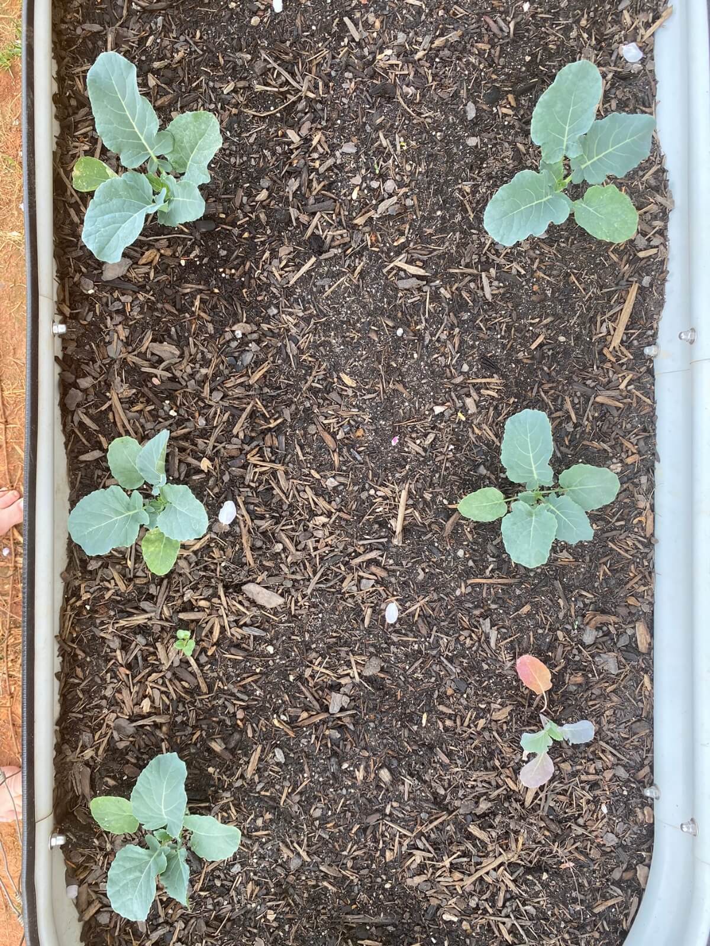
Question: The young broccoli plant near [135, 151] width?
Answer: 6.2 in

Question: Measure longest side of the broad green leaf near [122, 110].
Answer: 5.5 in

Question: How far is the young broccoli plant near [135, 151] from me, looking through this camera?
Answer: 39.5 in

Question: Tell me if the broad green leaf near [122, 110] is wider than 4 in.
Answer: nope

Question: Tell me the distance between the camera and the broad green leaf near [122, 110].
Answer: 38.2 in

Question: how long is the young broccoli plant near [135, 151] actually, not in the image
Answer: 9.4 in

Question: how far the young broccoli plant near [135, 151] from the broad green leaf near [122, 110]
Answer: 2.0 in

